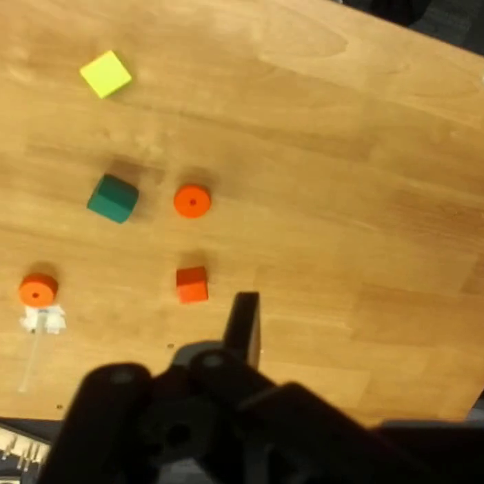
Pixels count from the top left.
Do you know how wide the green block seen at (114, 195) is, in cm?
4.0

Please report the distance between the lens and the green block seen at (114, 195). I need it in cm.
50.0

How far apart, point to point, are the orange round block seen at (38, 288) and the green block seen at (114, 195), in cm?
14.9

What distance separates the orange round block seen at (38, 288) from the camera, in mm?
552

